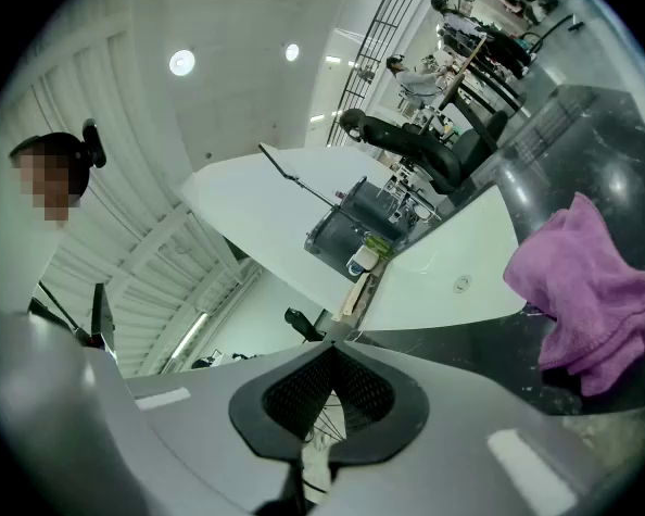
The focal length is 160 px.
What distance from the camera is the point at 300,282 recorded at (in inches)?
49.86

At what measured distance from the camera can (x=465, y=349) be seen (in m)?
0.128

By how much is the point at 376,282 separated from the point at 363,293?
0.072 meters

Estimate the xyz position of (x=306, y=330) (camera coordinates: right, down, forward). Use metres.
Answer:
(-0.230, 1.026, 2.214)

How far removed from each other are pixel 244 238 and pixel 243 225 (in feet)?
0.482

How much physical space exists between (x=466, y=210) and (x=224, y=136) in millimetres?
5923

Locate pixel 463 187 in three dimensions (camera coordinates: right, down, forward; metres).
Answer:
(0.377, -0.196, 0.341)

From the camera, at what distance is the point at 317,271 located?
1.332 metres

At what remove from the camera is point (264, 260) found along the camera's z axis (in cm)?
129.7

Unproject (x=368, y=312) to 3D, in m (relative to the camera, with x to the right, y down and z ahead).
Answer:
(0.144, 0.171, 0.491)

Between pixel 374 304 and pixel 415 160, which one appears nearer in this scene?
pixel 374 304

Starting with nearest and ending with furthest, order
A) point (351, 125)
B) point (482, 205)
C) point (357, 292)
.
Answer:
point (482, 205) → point (357, 292) → point (351, 125)

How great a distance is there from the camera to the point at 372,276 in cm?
66.2

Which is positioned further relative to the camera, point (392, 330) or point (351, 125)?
point (351, 125)

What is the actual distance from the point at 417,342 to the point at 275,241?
52.31 inches

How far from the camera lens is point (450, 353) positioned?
0.467 ft

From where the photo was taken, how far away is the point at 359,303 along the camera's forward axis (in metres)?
0.580

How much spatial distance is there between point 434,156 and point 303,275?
1.171 meters

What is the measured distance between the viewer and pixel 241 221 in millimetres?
1435

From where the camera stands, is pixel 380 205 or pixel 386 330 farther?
pixel 380 205

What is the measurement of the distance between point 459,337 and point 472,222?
0.247 metres

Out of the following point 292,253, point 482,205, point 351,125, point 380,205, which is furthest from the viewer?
point 380,205

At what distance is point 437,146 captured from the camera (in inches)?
24.37
